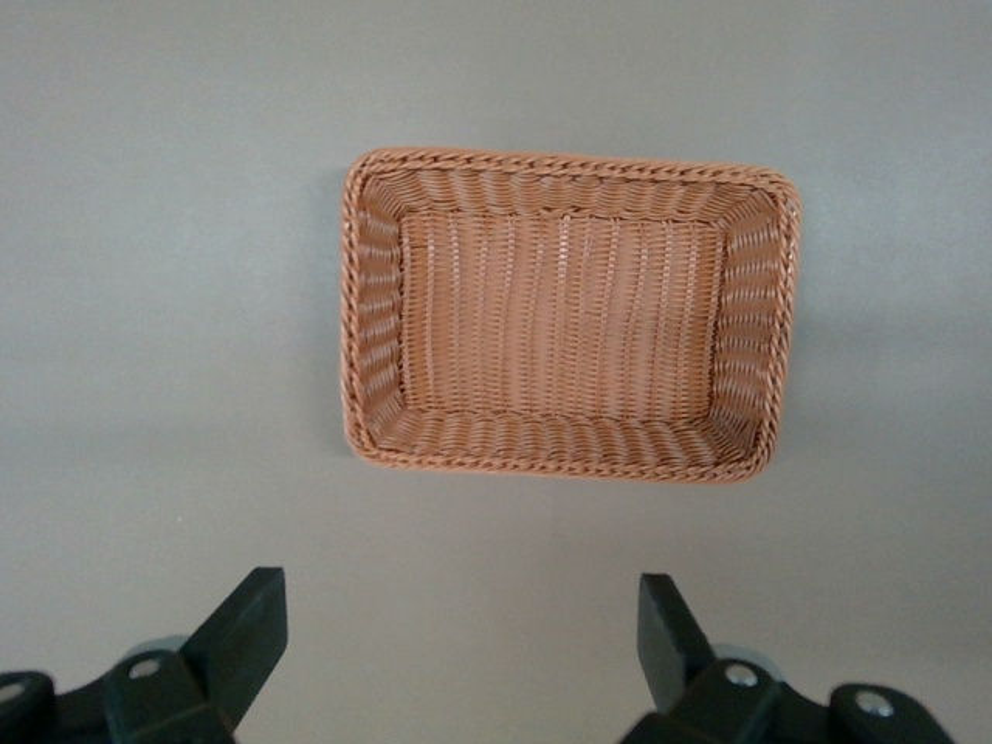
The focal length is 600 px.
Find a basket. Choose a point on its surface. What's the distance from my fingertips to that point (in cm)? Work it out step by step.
Where the fingertips would meet: pixel (463, 605), depth ≈ 16.4 cm
Basket: pixel (555, 313), depth ≈ 51.9 cm
Ahead = object depth - fingertip depth = 51.9 - 16.4 = 35.5 cm
Right of the fingertips ≈ 5.7 cm
Down from the fingertips ≈ -11.8 cm
Distance = √(ahead² + right² + down²) = √(35.5² + 5.7² + (-11.8)²) = 37.8 cm
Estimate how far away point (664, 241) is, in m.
0.506
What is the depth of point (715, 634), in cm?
57.1
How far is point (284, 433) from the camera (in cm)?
54.1
